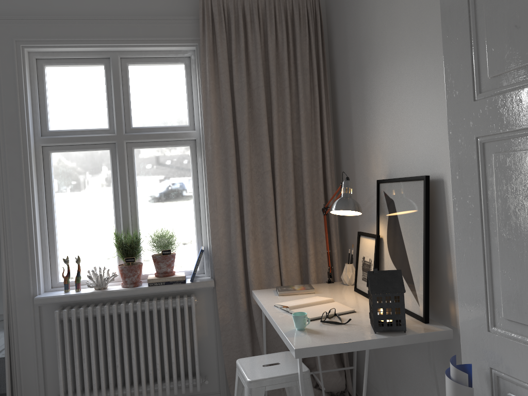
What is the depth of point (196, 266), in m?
2.940
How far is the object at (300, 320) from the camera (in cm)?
192.6
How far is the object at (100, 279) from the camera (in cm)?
287.6
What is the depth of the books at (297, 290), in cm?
265.1
